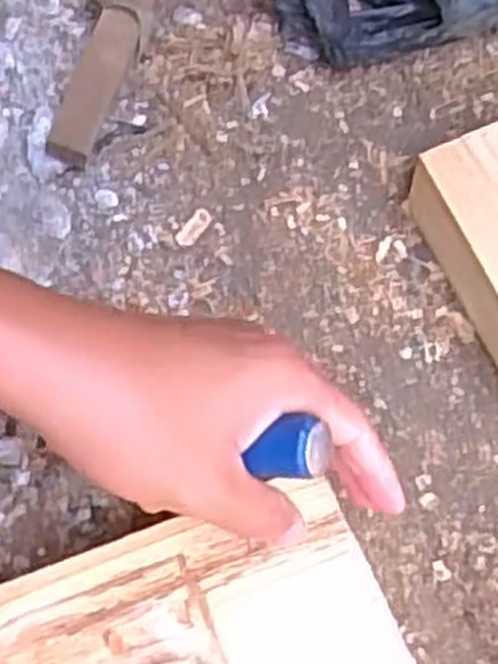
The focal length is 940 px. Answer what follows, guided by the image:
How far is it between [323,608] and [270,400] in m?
0.119

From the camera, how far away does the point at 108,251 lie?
0.505 meters

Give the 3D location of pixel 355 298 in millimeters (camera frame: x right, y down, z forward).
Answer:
(56, -19, 497)

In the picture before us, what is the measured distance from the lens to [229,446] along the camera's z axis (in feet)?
1.080

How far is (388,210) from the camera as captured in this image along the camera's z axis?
0.509m

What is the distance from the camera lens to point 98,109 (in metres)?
0.491

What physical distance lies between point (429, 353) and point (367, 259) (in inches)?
2.38

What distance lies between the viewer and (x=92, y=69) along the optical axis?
500mm

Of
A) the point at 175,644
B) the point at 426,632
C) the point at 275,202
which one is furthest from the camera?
the point at 275,202

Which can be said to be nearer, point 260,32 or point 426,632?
point 426,632

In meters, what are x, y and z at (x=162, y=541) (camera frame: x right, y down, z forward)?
(-0.037, 0.088, 0.412)

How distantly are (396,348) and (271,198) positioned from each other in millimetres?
107

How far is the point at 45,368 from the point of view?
301 millimetres

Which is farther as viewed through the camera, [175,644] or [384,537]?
[384,537]

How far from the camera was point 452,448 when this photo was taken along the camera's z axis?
18.81 inches

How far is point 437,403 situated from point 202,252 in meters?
0.147

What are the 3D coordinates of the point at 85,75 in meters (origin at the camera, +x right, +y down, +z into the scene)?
(-0.088, -0.139, 0.498)

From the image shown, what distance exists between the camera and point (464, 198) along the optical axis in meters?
0.462

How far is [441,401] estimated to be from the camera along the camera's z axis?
482mm

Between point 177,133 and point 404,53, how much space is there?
139 millimetres

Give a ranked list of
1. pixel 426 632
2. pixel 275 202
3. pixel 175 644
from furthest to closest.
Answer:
1. pixel 275 202
2. pixel 426 632
3. pixel 175 644

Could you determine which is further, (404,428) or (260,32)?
(260,32)

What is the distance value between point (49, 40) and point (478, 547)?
1.198 ft
